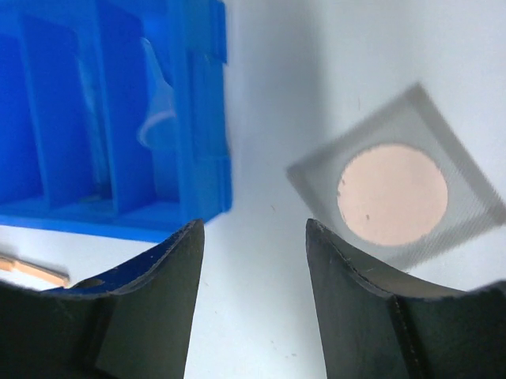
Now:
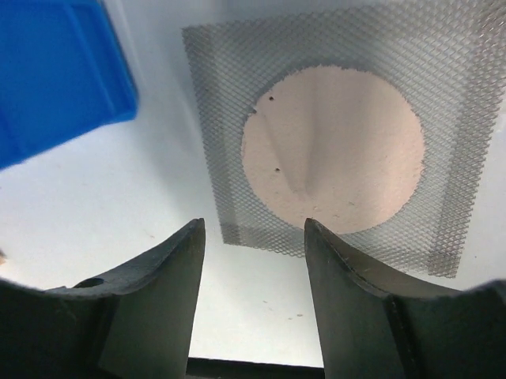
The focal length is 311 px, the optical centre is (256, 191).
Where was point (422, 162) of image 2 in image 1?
hidden
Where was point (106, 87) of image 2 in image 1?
[223, 199]
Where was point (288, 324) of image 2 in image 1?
[284, 363]
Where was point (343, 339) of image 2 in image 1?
on the gripper
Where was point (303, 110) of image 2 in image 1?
hidden
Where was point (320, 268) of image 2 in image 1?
on the gripper
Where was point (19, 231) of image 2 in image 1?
[93, 265]
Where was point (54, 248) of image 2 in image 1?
hidden
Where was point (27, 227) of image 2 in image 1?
[103, 263]
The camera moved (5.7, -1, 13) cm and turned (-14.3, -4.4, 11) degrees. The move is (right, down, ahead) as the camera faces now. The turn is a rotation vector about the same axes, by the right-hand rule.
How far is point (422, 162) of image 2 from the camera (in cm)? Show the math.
Same point in image 1: hidden, so can't triangulate
Depth by eye ≈ 13.4 cm
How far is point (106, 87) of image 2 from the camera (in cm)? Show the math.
Same point in image 1: (223, 199)
Lens distortion: small
With the camera's turn undone = (223, 199) rotated by (14.3, 4.4, -11) degrees = (241, 125)
Disparity in x = 241 - 106 = 135 px
Pixels from centre = 241 - 256 = -15 px
Depth = (focal length * move right - pixels from centre * move ahead) / disparity = (311 * 5.7 - (-15) * 13) / 135 = (1772.7 - (-195)) / 135 = 1967.7 / 135 = 14.6 cm
